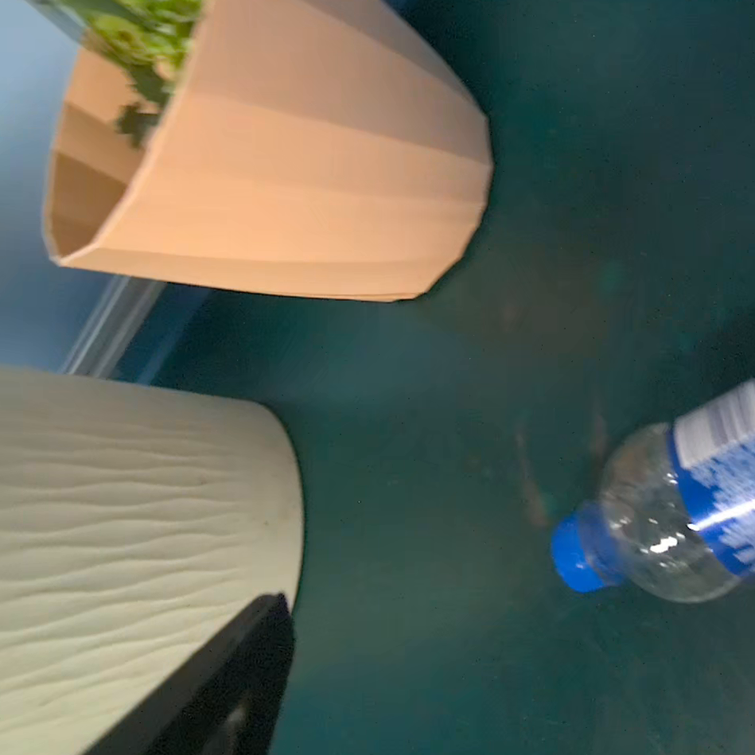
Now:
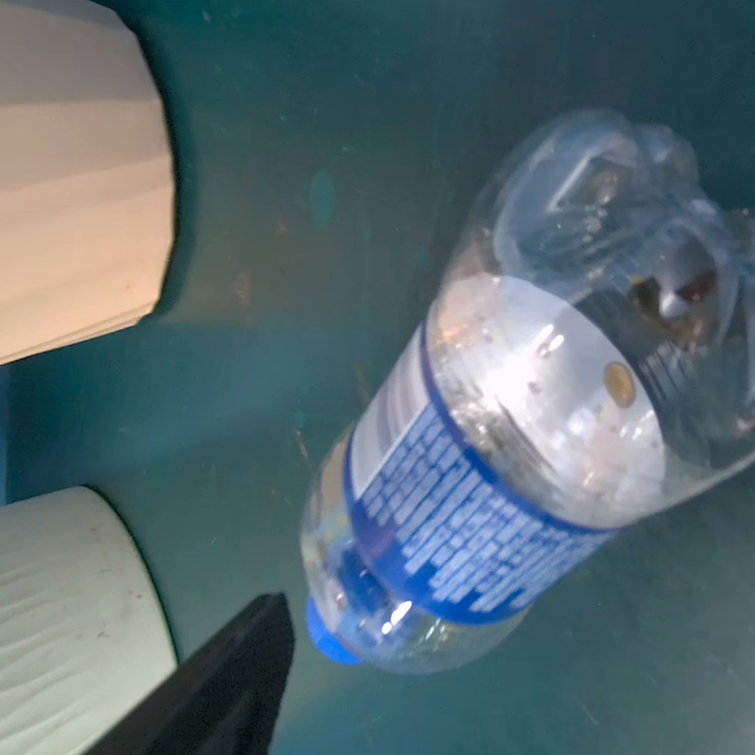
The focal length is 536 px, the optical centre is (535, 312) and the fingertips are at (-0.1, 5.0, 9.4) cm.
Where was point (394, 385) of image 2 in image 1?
[729, 411]
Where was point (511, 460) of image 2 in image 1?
out of view
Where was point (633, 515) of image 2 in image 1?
out of view
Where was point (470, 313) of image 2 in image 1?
out of view
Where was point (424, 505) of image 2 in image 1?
[746, 481]
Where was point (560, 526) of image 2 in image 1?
out of view
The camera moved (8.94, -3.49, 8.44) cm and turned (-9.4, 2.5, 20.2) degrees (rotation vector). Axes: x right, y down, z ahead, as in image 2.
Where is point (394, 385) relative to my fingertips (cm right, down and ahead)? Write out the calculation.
In image 1: (729, 411)
Lens distortion: small
Corrected for the turn = (729, 411) rotated by (9.4, -2.5, -20.2) degrees = (709, 256)
Disparity in x = 709 - 394 = 315 px
Pixels from centre = 709 - 535 = 174 px
Depth = (focal length × move right - pixels from centre × move ahead) / disparity = (536 × 8.94 - 174 × 8.44) / 315 = (4791.84 - 1468.56) / 315 = 3323.28 / 315 = 10.6 cm
Right of the camera = (x - centre x) × depth / focal length = (394 - 535) × 10.6 / 536 = -2.8 cm
Down from the camera = (y - centre y) × depth / focal length = (385 - 312) × 10.6 / 536 = 1.4 cm
Offset = (right, down, depth) - fingertips = (-2.8, 1.4, 10.6) - (-0.1, 5.0, 9.4) = (-2.7, -3.6, 1.2) cm
Between the fingers? no
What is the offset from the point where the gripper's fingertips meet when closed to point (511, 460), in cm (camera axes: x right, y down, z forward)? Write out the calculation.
In image 1: out of view, so can't triangulate
Depth by eye ≈ 8.6 cm
Right of the camera ≈ -0.4 cm
Down from the camera ≈ 2.2 cm
Offset = (right, down, depth) - fingertips = (-0.4, 2.2, 8.6) - (-0.1, 5.0, 9.4) = (-0.3, -2.8, -0.8) cm
Between the fingers? no
